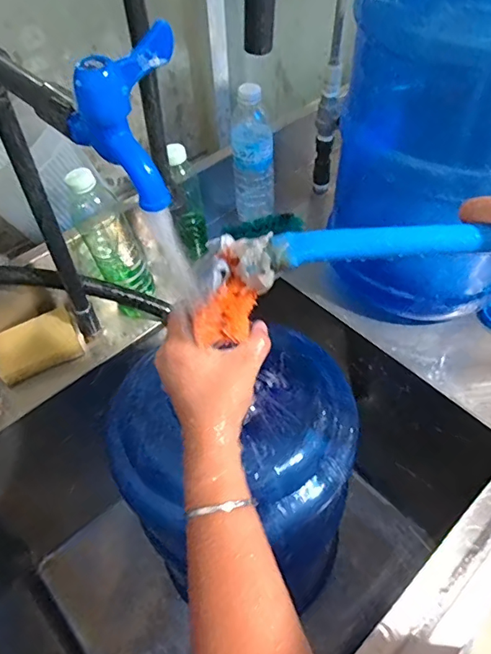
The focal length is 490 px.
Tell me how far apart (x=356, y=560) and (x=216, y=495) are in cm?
57.8

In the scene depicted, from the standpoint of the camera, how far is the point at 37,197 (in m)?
0.484

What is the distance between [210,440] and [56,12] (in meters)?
0.577

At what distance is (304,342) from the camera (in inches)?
21.42

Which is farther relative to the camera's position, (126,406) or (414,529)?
(414,529)

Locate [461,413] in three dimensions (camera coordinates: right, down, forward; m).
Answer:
(0.259, 0.104, 0.583)

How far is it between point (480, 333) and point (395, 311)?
12.0 centimetres

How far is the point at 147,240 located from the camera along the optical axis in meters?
0.723

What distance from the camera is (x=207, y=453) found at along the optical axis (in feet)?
1.191

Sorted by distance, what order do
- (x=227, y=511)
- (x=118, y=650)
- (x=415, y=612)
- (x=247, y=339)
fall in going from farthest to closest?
(x=118, y=650), (x=415, y=612), (x=247, y=339), (x=227, y=511)

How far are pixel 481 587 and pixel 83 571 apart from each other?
610 millimetres

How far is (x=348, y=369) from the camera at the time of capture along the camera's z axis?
0.736 meters

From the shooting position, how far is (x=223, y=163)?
74.8cm

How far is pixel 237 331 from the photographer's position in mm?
376

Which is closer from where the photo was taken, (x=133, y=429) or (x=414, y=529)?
(x=133, y=429)

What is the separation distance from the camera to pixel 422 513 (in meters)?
0.825

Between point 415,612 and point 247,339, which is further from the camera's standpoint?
point 415,612

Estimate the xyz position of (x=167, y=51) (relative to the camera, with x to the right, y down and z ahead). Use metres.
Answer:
(-0.046, -0.163, 0.289)

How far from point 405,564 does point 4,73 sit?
0.846m

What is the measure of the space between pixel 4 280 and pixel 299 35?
63.8cm

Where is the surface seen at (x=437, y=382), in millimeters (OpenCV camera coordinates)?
(235, 68, 596)

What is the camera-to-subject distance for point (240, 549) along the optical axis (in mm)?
334

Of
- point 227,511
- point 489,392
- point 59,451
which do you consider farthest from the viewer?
point 59,451
